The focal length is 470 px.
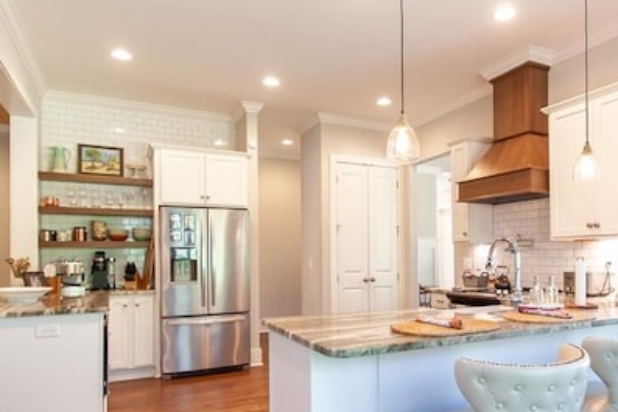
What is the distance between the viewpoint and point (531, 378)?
135cm

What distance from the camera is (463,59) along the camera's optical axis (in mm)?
4052

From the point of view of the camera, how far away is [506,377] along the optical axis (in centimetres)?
136

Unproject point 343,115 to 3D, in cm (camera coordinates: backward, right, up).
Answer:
(-572, 44, 106)

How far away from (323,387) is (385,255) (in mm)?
3999

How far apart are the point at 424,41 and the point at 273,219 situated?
4488 mm

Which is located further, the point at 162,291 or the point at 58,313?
the point at 162,291

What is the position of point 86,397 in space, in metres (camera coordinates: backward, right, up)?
(-3.18, -1.44, -1.27)

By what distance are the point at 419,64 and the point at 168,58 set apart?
216 cm

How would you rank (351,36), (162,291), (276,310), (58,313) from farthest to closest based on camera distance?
(276,310) → (162,291) → (351,36) → (58,313)

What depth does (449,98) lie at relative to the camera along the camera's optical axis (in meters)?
5.01

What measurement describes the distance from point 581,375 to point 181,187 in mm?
4365

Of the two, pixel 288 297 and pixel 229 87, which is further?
pixel 288 297

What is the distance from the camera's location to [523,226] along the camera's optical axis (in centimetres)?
411

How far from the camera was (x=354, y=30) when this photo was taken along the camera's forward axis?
3.66 metres

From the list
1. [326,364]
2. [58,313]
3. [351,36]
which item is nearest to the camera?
[326,364]

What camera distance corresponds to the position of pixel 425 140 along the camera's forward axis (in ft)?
18.5

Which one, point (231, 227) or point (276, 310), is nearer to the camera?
point (231, 227)

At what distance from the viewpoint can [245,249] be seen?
5.21 meters

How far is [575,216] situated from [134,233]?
443 cm

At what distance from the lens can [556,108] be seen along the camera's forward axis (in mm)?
3479

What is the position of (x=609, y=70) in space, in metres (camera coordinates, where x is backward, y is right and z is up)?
(-3.41, 2.29, 1.03)

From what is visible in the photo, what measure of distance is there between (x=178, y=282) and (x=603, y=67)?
4.29m
